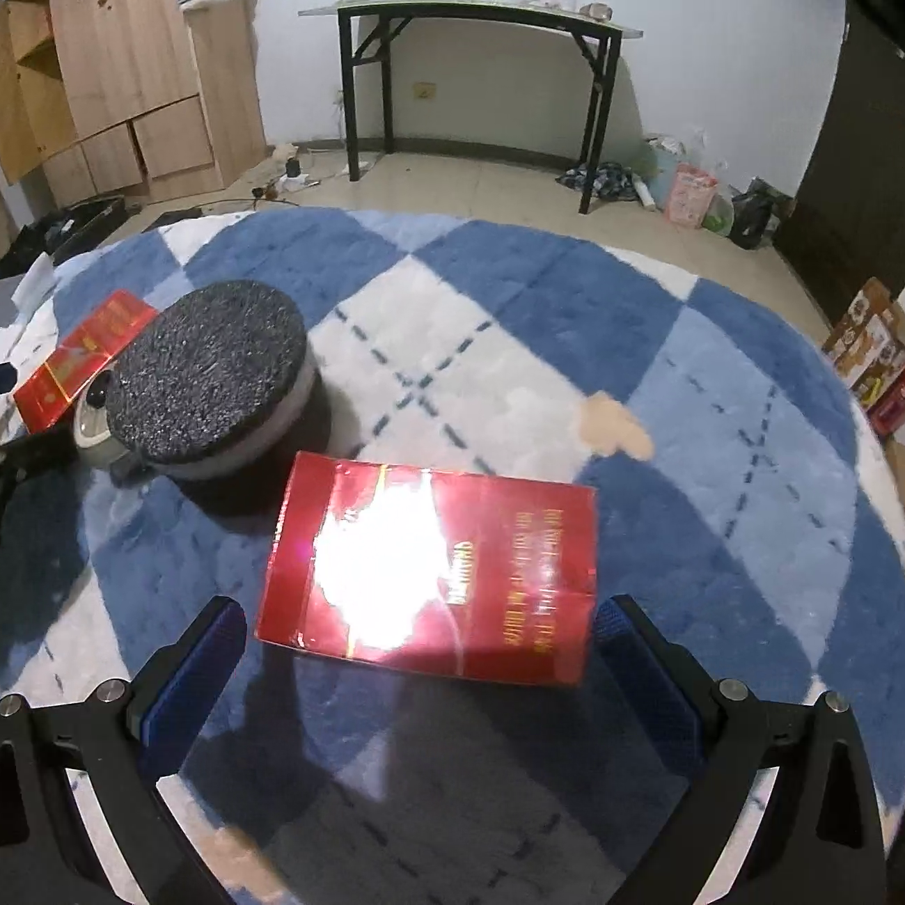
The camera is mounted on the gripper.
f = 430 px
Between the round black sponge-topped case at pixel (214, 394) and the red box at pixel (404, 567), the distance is 85 mm.
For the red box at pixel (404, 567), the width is 61 mm.
